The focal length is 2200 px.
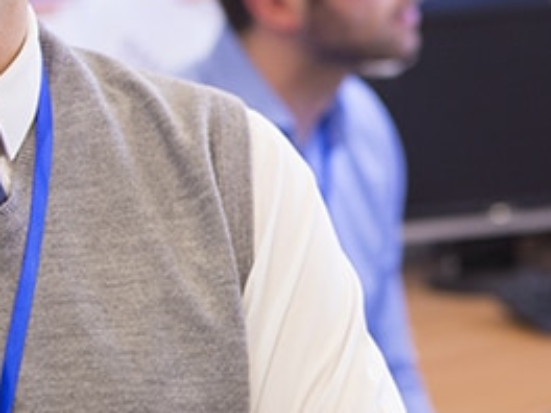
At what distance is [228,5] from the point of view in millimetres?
2708

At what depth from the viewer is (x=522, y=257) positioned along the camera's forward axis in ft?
12.5

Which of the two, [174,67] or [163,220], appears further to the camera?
[174,67]

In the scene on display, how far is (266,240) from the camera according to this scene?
147 centimetres

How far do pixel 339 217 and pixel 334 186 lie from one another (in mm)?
42

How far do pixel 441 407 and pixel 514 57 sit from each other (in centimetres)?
83

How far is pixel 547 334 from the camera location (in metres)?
3.38

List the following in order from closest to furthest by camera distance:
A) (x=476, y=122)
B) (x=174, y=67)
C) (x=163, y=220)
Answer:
(x=163, y=220), (x=174, y=67), (x=476, y=122)

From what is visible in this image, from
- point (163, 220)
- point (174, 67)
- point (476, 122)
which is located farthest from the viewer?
point (476, 122)

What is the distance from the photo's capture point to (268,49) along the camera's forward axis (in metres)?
2.66

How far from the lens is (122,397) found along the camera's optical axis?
1389mm

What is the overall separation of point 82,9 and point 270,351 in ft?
6.42

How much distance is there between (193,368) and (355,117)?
1337 millimetres

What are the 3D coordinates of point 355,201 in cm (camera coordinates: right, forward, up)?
(10, 263, 1)

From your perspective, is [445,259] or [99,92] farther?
[445,259]

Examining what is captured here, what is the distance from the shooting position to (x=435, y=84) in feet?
11.9

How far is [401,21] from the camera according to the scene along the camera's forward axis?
2.72 meters

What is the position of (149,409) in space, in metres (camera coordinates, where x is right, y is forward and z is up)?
(-0.08, 1.39, -0.13)

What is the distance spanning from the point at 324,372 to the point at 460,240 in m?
2.28

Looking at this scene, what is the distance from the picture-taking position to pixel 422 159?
3651 millimetres

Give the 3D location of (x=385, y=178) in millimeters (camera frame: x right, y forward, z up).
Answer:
(135, 2711, 34)

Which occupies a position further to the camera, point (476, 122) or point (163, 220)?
point (476, 122)

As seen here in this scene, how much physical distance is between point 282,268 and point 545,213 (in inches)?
89.5
